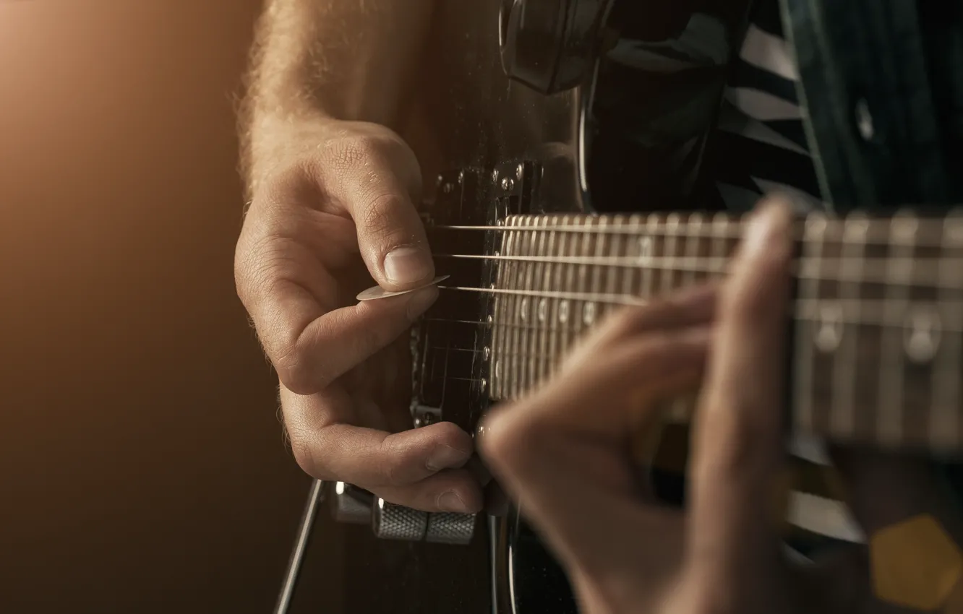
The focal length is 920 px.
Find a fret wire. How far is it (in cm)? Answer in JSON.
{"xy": [893, 335], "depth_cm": 16.8}
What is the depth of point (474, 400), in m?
0.30
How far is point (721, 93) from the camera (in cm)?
27.4
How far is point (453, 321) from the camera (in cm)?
30.9
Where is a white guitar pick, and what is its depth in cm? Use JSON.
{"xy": [386, 294], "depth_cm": 27.8}
